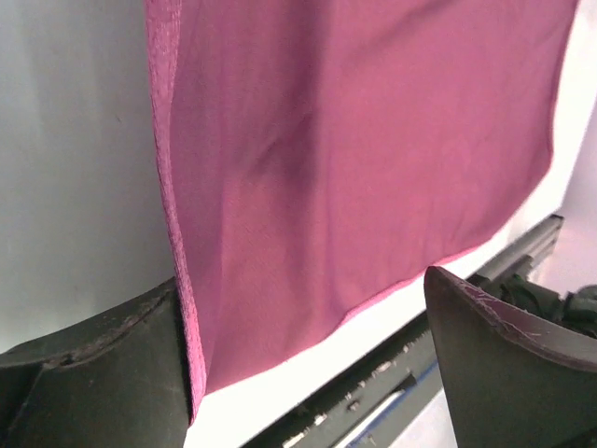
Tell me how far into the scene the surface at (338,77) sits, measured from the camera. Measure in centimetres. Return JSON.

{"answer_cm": 17.8}

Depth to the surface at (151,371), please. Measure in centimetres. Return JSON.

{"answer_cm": 9.8}

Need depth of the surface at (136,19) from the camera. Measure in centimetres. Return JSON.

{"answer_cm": 11.4}

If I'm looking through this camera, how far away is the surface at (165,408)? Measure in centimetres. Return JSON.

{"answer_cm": 10.6}

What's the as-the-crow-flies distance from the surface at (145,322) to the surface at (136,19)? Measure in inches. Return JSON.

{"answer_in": 3.3}

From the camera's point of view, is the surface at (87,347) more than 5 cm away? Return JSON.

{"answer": true}

